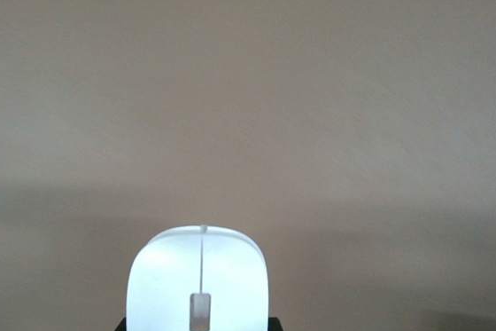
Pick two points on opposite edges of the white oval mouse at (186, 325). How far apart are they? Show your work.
Actual size ≈ 5.3 cm
Opposite edges: (127, 325), (267, 325)
Size in pixels = 267 - 127 = 140 px
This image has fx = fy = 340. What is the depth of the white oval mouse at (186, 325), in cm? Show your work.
Distance = focal length * actual size / size in pixels = 340 * 5.3 / 140 = 12.9 cm
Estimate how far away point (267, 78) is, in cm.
24.7
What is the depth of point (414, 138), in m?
0.25
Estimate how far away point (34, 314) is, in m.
0.28
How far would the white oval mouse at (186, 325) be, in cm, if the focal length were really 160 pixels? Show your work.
Distance = focal length * actual size / size in pixels = 160 * 5.3 / 140 = 6.1 cm
